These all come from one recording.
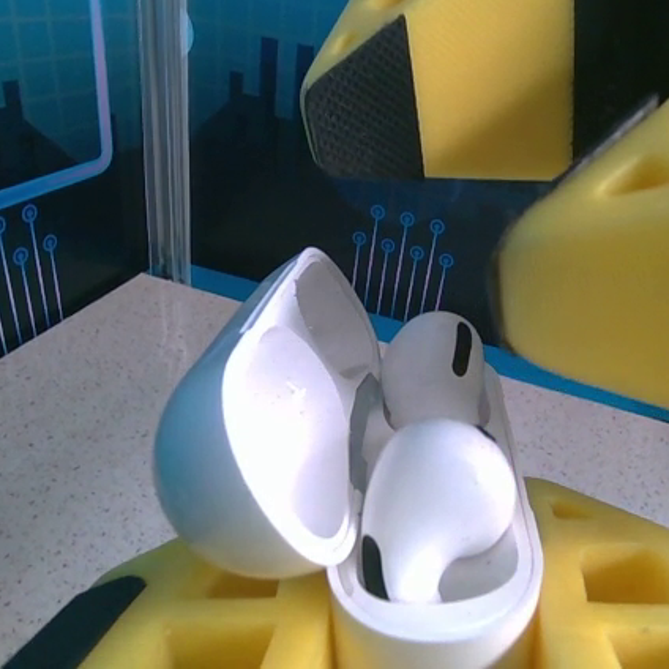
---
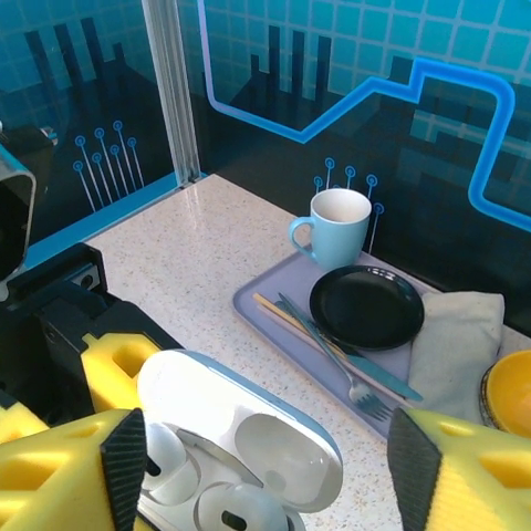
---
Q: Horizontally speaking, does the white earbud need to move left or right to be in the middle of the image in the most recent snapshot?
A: right
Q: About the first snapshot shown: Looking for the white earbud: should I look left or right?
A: right
